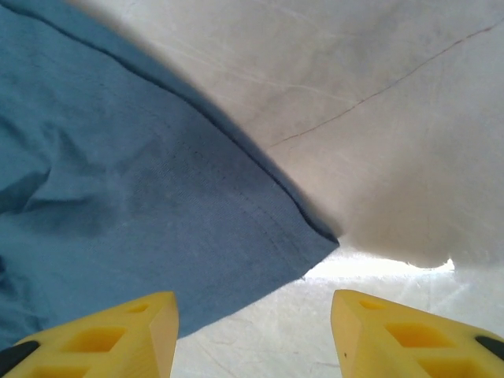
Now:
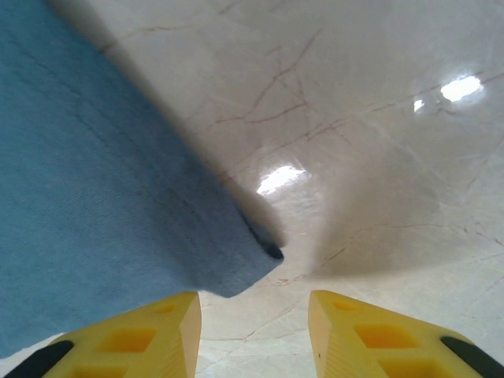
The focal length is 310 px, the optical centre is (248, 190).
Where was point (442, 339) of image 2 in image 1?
on the gripper
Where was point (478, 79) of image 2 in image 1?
out of view
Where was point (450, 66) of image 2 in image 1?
out of view
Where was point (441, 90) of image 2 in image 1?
out of view
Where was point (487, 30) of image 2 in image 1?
out of view
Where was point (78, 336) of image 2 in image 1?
on the gripper
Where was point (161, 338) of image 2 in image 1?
on the gripper
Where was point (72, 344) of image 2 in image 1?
on the gripper
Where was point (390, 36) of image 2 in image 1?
out of view
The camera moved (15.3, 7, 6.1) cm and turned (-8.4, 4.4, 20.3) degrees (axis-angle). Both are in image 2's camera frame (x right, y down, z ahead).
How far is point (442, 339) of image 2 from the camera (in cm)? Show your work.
Match in image 1: it moves with the camera, so can't triangulate
Depth by eye ≈ 6.2 cm
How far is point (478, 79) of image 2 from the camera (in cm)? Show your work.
Match in image 1: out of view, so can't triangulate
Depth by eye ≈ 5.8 cm
